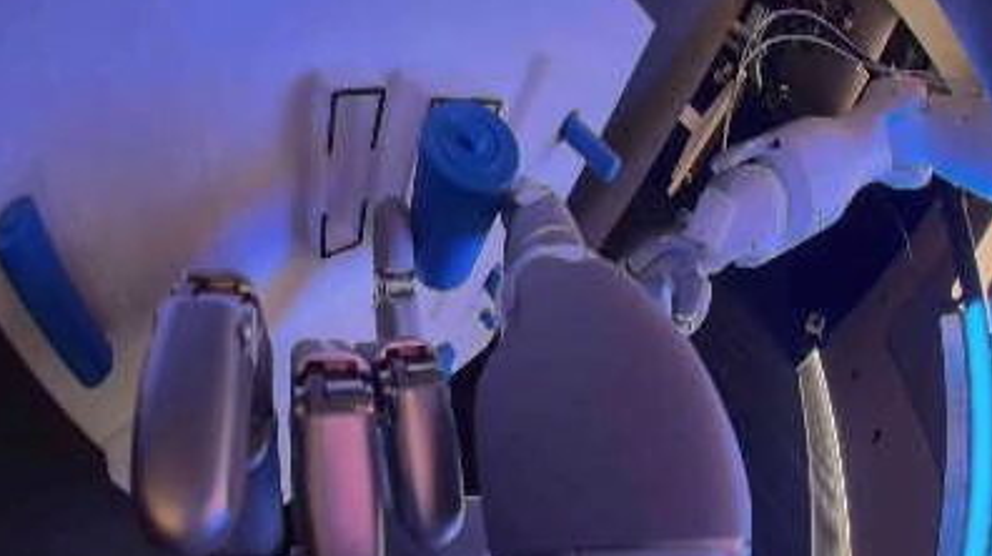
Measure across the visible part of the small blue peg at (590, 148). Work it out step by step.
Actual span: about 4.4 cm
Edge pixels: (565, 121), (616, 176)
Apparent span = sqrt((616 - 565)^2 + (176 - 121)^2) = 75 px
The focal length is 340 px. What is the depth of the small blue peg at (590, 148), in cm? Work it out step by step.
Distance from the camera = focal length * actual span / apparent span = 340 * 4.4 / 75 = 19.9 cm
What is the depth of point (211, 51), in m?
0.062
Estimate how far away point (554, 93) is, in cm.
18.6
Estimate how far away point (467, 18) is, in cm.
11.2
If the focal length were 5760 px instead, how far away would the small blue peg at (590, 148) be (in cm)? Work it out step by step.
Distance from the camera = focal length * actual span / apparent span = 5760 * 4.4 / 75 = 337.9 cm
